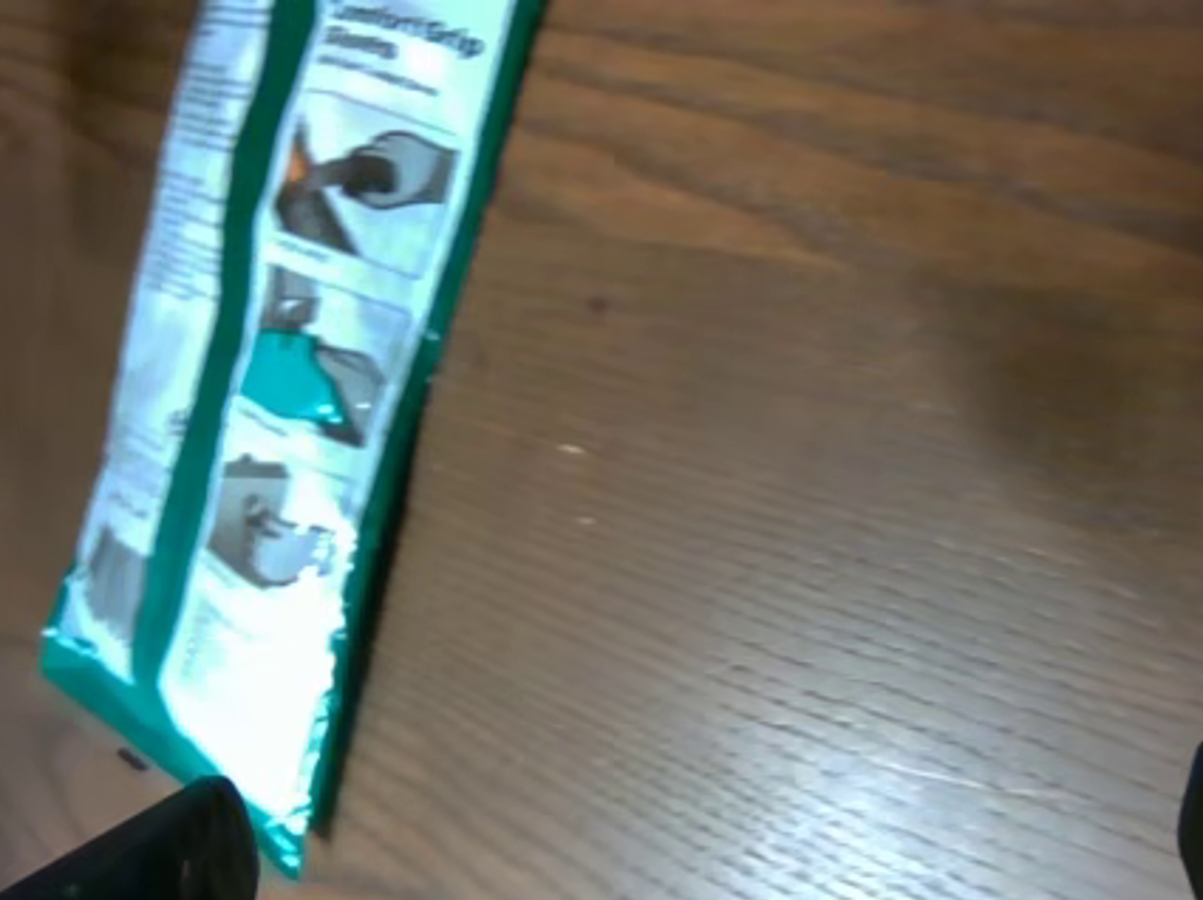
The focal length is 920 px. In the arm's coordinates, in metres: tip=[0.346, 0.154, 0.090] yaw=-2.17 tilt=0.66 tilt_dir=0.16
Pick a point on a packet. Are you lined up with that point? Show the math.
Packet: at (343, 94)
Going straight down, the gripper lands at: (937, 695)
Gap right in the image ≈ -0.150 m
Gap up in the image ≈ 0.147 m
Image right, in the arm's axes = (cos(yaw), sin(yaw)) = (cos(-2.17), sin(-2.17)) = (-0.564, -0.826)
Image up, in the arm's axes = (-sin(yaw), cos(yaw)) = (0.826, -0.564)
Move = gap right × image right + gap up × image up = -0.150 × (-0.564, -0.826) + 0.147 × (0.826, -0.564) = (0.206, 0.041) m
New position = tip + move = (0.346, 0.154) + (0.206, 0.041) = (0.552, 0.195) m
Distance to move = √(0.206² + 0.041²) = 0.210 m
Lined up (within 0.02 m)? 0.210 ≥ 0.02, so no
